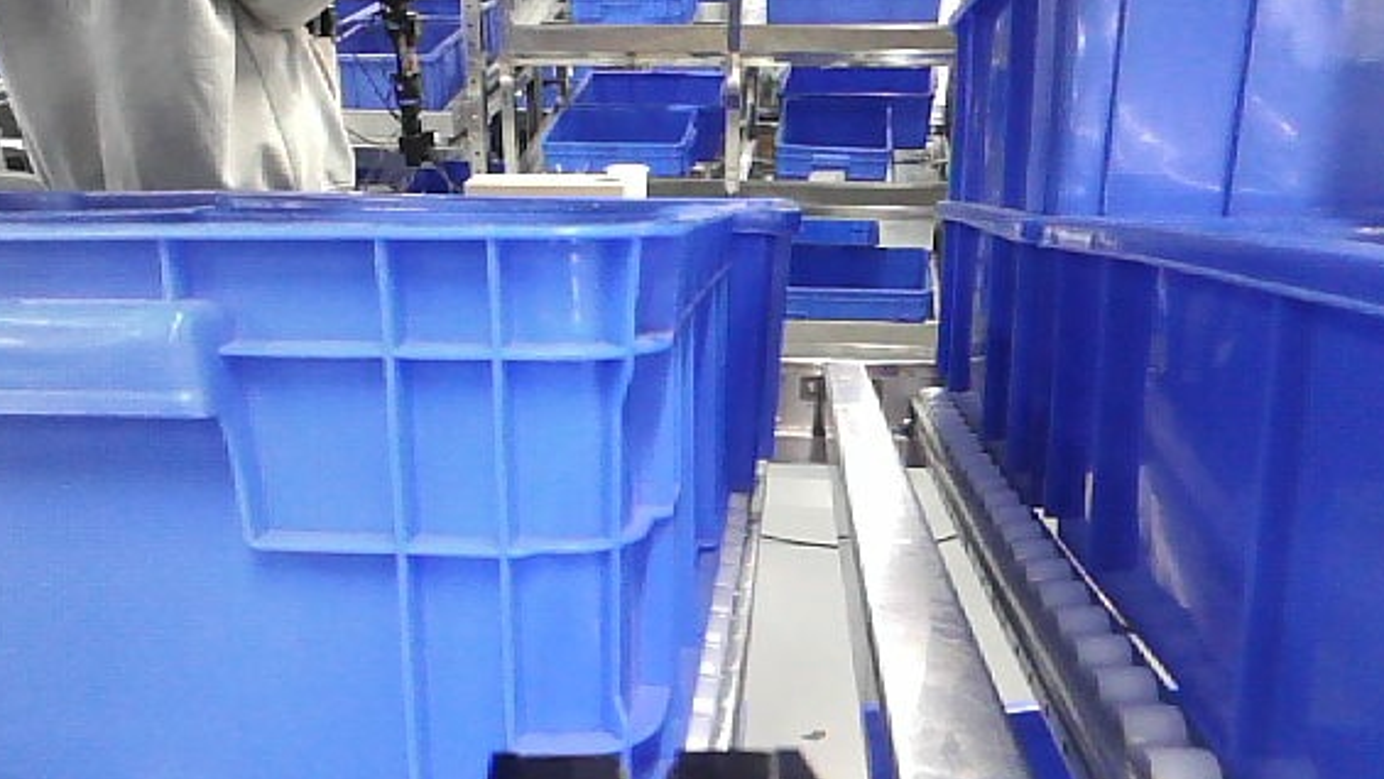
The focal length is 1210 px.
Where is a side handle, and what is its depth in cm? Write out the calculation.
Position in the image: (35, 361)
Opposite edges: (36, 415), (38, 305)
Apparent size = √((38 - 36)² + (415 - 305)²) = 110 px
Physical size ≈ 2.6 cm
Distance = focal length · physical size / apparent size = 1210 · 2.6 / 110 = 28.6 cm
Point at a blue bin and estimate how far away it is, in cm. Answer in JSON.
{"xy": [295, 498], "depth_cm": 30.2}
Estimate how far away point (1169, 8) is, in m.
0.648
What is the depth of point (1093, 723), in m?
0.458
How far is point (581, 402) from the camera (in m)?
0.289
